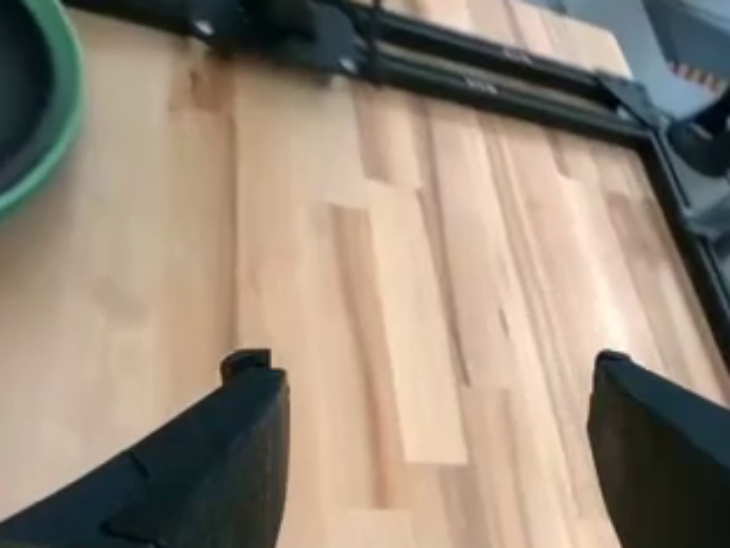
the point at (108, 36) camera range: 51 centimeters
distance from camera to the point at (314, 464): 40 centimeters
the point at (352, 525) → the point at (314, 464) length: 4 centimeters
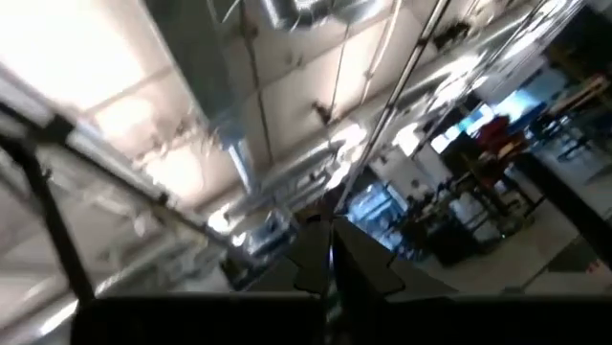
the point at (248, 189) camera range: 322 centimeters
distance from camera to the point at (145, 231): 286 centimeters
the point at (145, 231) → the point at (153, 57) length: 178 centimeters
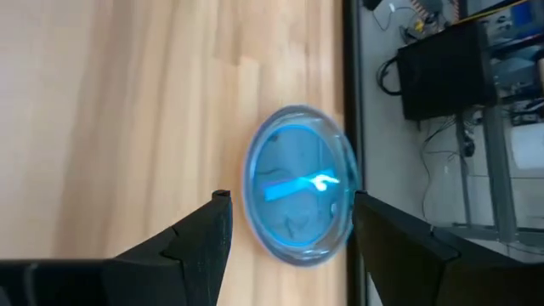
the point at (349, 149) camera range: 33 centimeters
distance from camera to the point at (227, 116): 25 centimeters
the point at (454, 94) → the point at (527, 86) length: 69 centimeters
